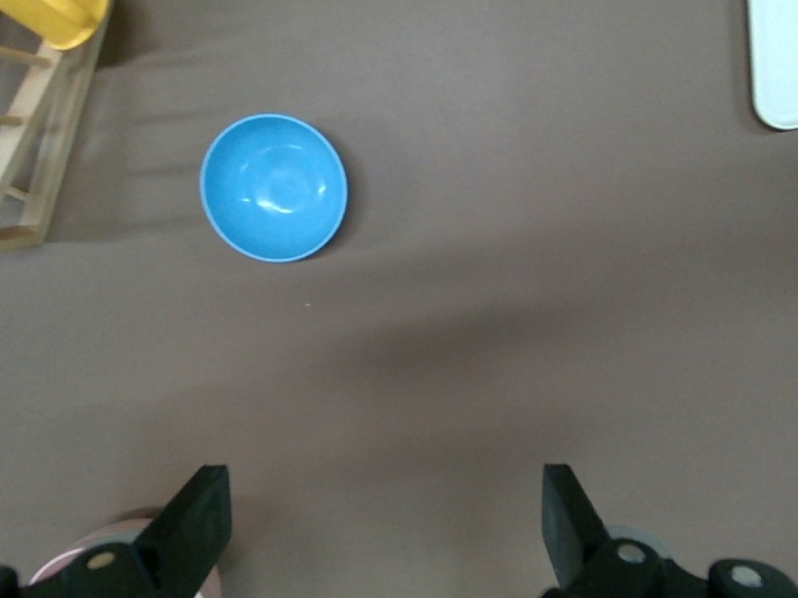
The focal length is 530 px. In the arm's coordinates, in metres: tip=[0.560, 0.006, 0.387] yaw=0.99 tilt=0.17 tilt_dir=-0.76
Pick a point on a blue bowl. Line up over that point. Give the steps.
Blue bowl: at (274, 188)
Spot straight below the gripper: (423, 240)
Gap right in the picture ≈ -0.145 m
Gap up in the picture ≈ 0.055 m
Picture right, in the arm's axes = (cos(yaw), sin(yaw)) = (cos(0.99), sin(0.99)) = (0.549, 0.836)
Picture up, in the arm's axes = (-sin(yaw), cos(yaw)) = (-0.836, 0.549)
Move = gap right × picture right + gap up × picture up = -0.145 × (0.549, 0.836) + 0.055 × (-0.836, 0.549) = (-0.126, -0.091) m
New position = tip + move = (0.560, 0.006) + (-0.126, -0.091) = (0.434, -0.085) m
Length of the move = √((-0.126)² + (-0.091)²) = 0.155 m
Already lined up (within 0.02 m)? 0.155 ≥ 0.02, so no
